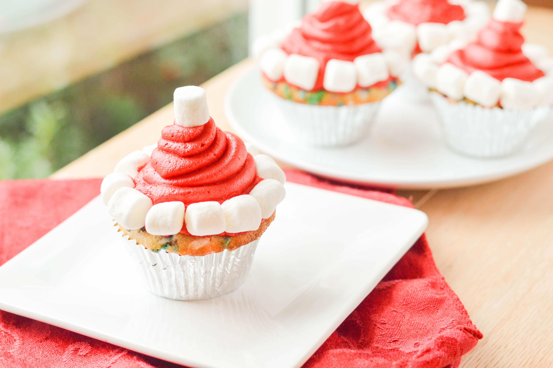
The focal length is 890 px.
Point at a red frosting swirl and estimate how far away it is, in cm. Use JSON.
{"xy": [197, 166], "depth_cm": 37.9}
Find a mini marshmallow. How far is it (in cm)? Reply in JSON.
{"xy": [129, 207], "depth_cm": 37.0}
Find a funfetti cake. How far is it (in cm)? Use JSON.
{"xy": [193, 203], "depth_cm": 37.2}
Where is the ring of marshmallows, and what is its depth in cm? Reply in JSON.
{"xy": [199, 212], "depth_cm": 36.5}
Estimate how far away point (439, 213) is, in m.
0.494
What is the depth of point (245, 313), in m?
0.395
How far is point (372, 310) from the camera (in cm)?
39.9
